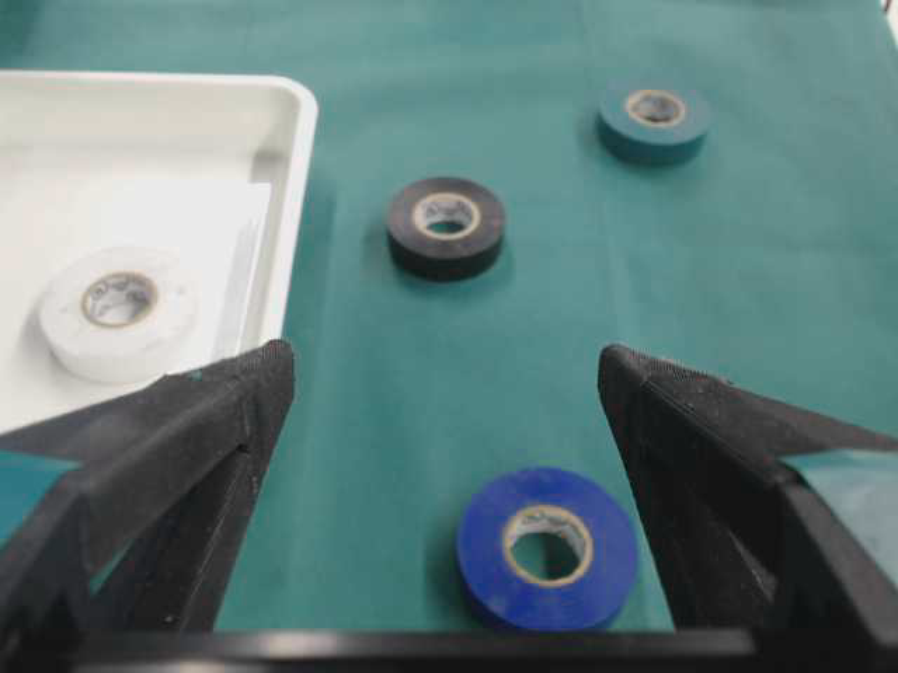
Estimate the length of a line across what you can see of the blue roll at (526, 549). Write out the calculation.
Real size ≈ 7.4 cm
Edges: (456, 549), (636, 549)
Apparent size = 636 - 456 = 180 px
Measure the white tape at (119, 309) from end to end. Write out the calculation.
Real size ≈ 7.5 cm
Edges: (39, 315), (194, 315)
Apparent size = 194 - 39 = 155 px
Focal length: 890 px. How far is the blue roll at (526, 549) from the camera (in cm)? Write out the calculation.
Distance = focal length × real size / apparent size = 890 × 7.4 / 180 = 36.6 cm
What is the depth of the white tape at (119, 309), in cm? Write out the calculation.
Distance = focal length × real size / apparent size = 890 × 7.5 / 155 = 43.1 cm
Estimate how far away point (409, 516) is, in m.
0.40
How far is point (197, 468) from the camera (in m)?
0.12
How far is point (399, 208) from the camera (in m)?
0.50
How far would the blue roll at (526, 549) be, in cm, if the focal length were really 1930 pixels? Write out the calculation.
Distance = focal length × real size / apparent size = 1930 × 7.4 / 180 = 79.3 cm
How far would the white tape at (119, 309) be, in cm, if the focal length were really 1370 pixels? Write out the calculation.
Distance = focal length × real size / apparent size = 1370 × 7.5 / 155 = 66.3 cm
